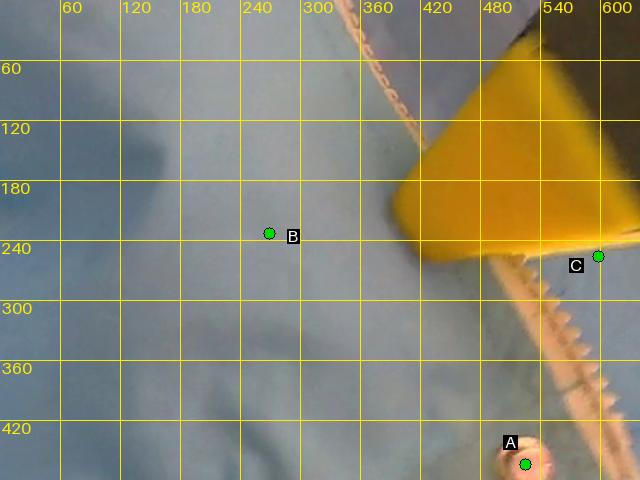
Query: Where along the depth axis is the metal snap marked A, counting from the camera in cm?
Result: 13.3 centimeters
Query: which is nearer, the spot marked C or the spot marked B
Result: the spot marked B
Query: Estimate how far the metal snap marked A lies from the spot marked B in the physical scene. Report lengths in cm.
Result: 6.6 centimeters
